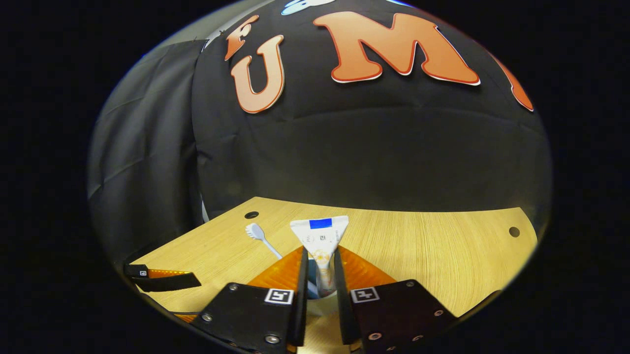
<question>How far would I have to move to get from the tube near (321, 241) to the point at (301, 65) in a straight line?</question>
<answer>They're about 0.478 metres apart.</answer>
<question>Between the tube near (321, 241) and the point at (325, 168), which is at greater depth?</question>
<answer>My answer is the point at (325, 168).</answer>
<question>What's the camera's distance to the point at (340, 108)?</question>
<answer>It's 0.349 metres away.</answer>
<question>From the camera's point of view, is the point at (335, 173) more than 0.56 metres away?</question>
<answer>No</answer>
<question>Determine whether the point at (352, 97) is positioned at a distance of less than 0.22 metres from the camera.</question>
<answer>No</answer>
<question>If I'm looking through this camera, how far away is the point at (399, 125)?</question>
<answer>0.299 metres.</answer>
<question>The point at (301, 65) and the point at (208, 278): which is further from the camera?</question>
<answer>I think the point at (301, 65).</answer>
